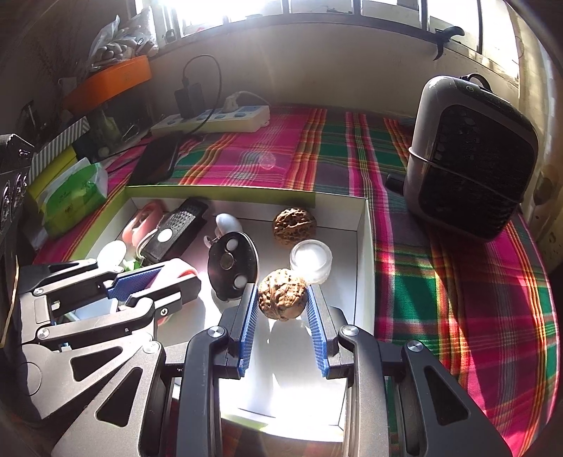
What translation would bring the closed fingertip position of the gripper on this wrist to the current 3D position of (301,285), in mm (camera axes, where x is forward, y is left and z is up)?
(-17, -10, 10)

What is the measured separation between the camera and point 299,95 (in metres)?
0.390

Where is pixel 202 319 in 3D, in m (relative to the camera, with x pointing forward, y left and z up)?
(0.131, 0.052, -0.056)

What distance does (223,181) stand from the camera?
0.227m

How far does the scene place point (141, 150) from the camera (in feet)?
1.147

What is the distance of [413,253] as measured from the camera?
151 mm

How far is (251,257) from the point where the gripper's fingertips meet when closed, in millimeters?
30

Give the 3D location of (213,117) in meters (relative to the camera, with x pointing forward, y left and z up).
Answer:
(0.329, 0.118, 0.209)

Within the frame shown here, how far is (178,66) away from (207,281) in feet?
1.771

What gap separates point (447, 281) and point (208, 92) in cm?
56.3

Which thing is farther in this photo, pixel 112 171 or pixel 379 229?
pixel 112 171

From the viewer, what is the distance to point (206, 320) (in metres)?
0.130

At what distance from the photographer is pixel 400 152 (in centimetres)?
25.8

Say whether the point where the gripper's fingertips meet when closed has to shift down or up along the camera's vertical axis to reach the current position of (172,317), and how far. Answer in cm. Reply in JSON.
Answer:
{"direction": "down", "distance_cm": 2.1}

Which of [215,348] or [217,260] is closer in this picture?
[215,348]

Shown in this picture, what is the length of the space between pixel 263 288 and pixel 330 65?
0.434 meters

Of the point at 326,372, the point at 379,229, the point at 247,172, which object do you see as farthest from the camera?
the point at 247,172

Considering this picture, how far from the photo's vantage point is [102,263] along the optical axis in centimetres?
12.6

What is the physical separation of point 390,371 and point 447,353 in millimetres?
83

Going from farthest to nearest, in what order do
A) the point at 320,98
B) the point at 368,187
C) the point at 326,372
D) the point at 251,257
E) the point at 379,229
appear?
the point at 320,98 > the point at 368,187 > the point at 379,229 > the point at 251,257 > the point at 326,372

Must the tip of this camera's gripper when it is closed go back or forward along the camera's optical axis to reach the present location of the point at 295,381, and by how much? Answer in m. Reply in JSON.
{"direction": "back", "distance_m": 0.027}

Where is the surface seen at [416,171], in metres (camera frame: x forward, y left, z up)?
(0.145, -0.110, 0.052)

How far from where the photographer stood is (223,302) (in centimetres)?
13.8

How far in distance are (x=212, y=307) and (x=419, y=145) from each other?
194 millimetres

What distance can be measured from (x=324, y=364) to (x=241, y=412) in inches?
2.79

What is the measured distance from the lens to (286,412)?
91 millimetres

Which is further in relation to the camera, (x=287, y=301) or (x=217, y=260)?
(x=217, y=260)
